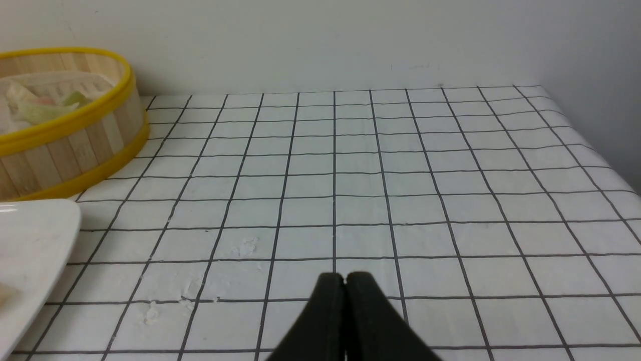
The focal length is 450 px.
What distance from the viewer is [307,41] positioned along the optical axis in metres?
0.52

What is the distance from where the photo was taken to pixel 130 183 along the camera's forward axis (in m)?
0.41

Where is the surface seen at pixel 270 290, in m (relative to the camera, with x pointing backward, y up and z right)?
(-0.305, -0.071, -0.034)

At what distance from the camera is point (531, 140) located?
45.5cm

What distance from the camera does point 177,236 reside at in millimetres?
350

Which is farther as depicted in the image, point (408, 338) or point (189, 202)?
point (189, 202)

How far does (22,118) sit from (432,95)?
42.7 centimetres

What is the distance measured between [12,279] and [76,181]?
0.348 feet

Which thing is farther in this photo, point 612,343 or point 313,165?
point 313,165

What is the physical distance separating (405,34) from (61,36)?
1.282 feet

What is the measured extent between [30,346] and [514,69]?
0.55 metres

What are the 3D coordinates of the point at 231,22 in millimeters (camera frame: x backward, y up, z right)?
(-509, 181, -100)

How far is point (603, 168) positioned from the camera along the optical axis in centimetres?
41.2

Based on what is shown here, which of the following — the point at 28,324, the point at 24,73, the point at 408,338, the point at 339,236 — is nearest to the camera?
the point at 408,338

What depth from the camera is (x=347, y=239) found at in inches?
13.55

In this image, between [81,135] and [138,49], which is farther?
[138,49]

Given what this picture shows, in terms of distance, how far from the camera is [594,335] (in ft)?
0.89

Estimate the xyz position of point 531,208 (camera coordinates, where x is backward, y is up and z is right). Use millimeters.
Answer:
(-369, -19, 171)

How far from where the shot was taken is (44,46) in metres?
0.52

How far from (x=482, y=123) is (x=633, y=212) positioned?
16.9 cm

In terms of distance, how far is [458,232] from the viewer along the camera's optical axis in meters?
0.35

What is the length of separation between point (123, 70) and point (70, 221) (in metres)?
0.19

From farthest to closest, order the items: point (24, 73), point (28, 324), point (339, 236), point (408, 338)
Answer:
point (24, 73)
point (339, 236)
point (28, 324)
point (408, 338)
